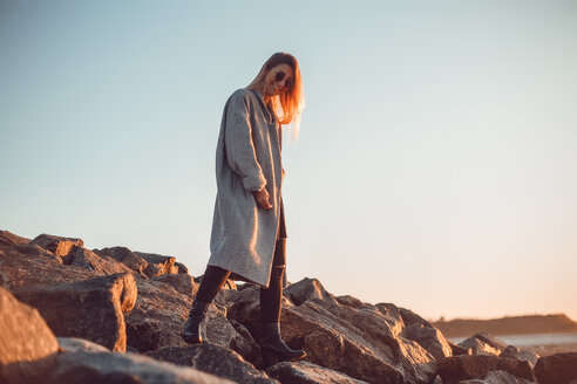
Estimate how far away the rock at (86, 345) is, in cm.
224.9
